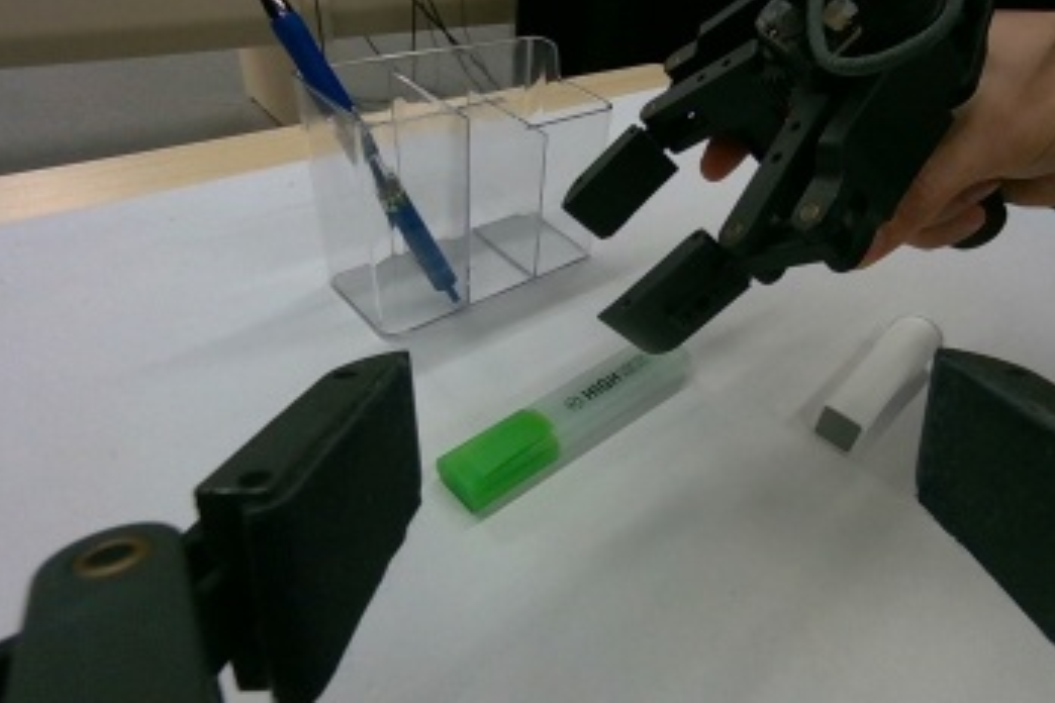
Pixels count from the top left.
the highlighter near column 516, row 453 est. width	0.028 metres
